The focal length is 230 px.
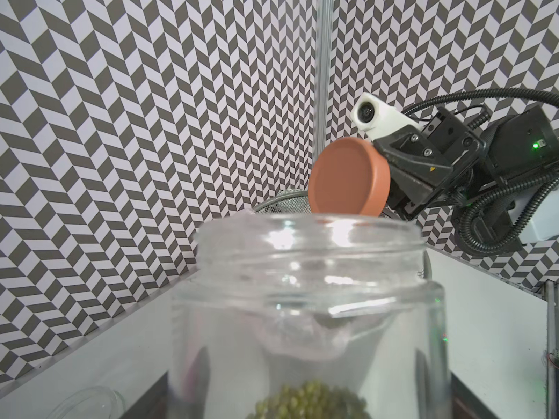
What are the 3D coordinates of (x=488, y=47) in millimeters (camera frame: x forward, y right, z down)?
(464, 424, -309)

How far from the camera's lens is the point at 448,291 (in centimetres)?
49.4

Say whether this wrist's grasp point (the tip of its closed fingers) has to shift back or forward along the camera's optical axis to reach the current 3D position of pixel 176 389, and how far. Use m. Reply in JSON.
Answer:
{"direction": "back", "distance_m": 0.028}

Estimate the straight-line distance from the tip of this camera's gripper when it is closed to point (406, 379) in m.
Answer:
0.05

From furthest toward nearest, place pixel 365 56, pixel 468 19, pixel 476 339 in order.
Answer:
pixel 365 56 > pixel 468 19 > pixel 476 339

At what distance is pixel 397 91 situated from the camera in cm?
59.8

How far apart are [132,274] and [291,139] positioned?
503mm

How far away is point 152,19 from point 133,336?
0.51 metres

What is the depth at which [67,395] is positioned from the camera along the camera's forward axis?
1.267 ft

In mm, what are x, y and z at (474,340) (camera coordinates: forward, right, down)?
(408, 369, 232)

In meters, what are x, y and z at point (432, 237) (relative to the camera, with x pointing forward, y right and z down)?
(0.654, 0.447, 0.076)

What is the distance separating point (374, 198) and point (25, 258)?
49.5 centimetres

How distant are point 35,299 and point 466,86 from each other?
900 mm

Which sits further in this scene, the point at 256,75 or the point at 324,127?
the point at 324,127

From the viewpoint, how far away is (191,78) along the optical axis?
17.77 inches

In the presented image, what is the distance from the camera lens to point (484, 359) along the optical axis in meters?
0.38

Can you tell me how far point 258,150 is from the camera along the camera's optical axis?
2.027 ft

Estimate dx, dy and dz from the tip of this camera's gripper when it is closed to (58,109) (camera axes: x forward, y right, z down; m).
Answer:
(0.256, -0.305, -0.181)

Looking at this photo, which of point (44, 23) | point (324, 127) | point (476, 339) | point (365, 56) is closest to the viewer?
point (44, 23)

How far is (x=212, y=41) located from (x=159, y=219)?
0.33 m

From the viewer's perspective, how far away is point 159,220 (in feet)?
1.62

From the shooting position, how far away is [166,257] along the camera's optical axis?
0.53 m

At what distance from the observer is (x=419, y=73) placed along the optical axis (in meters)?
0.55

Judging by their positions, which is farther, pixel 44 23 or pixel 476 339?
pixel 476 339

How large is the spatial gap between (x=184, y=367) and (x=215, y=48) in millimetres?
521

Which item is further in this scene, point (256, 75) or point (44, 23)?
point (256, 75)

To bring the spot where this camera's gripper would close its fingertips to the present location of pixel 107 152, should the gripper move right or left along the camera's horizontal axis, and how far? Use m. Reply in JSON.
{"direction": "left", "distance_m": 0.281}
